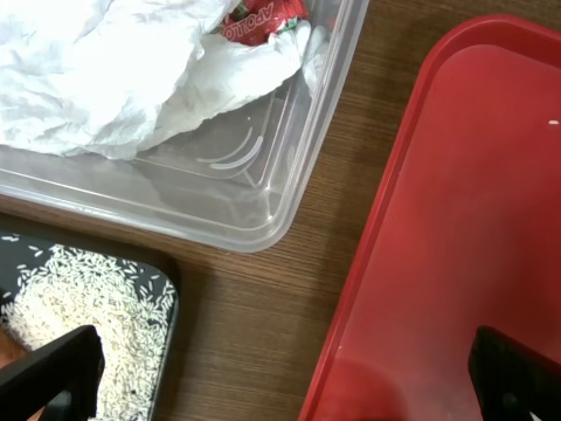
Report the point-to-point distance between point (139, 354) and point (433, 317). Give it in meters. Format: JSON Answer: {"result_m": 0.216}
Between point (544, 256) and point (472, 205), how far is it in meters? Format: JSON Answer: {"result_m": 0.070}
Estimate depth: point (433, 317). Give it in meters. Format: JSON Answer: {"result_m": 0.278}
distance camera point (414, 390)
Give it in meters. Format: JSON Answer: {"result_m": 0.290}
In this picture, how far from the camera is point (544, 256) in meters? Format: JSON Answer: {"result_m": 0.271}
depth of point (140, 312)
Give it in meters. Format: JSON Answer: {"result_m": 0.269}
